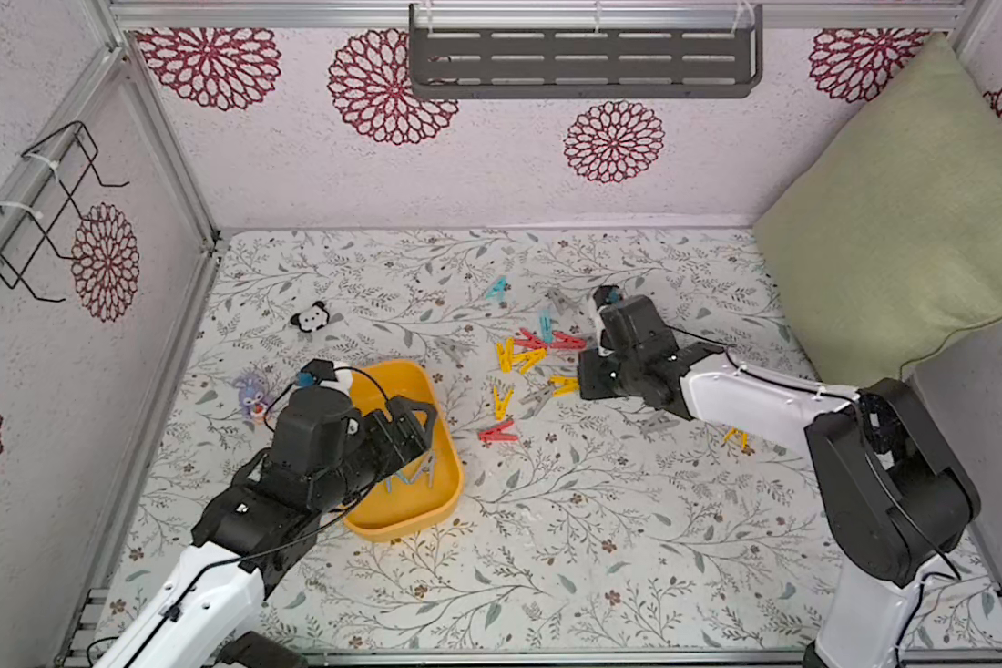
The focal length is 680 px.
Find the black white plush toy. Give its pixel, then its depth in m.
(310, 320), 1.089 m
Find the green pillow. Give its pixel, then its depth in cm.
(932, 215), 86.5 cm
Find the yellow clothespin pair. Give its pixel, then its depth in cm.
(509, 358), 105.1 cm
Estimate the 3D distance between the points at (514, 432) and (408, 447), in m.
0.30
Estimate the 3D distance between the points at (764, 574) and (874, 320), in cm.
36.6
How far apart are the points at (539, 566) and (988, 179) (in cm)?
73.4
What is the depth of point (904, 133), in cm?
93.0
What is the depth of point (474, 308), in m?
1.13
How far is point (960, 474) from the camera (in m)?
0.51
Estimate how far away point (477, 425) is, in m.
0.99
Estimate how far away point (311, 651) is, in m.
0.81
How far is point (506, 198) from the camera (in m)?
1.24
